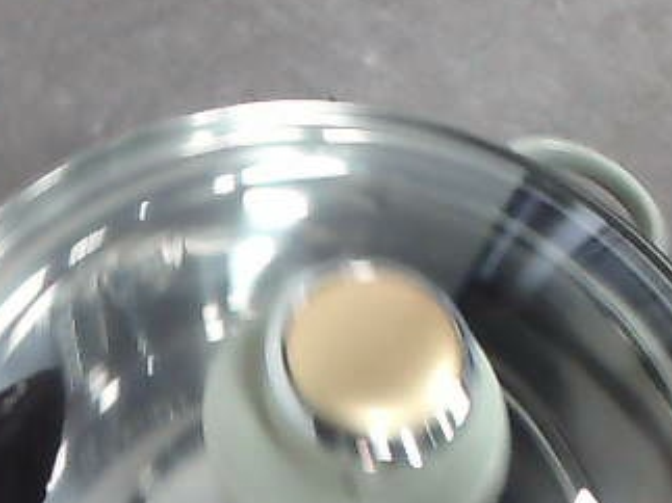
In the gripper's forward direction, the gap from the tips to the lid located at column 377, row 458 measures 52 millimetres.
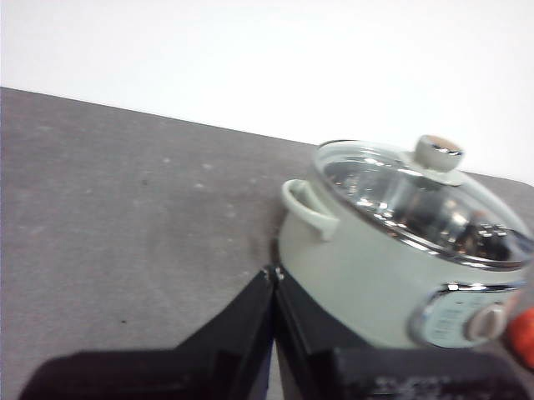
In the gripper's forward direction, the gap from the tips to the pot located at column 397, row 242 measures 164 millimetres.
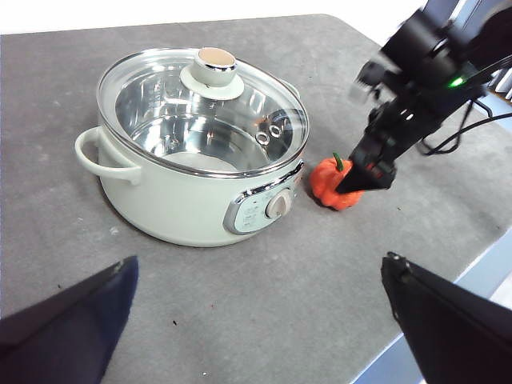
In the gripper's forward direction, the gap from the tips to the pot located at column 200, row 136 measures 416 millimetres.
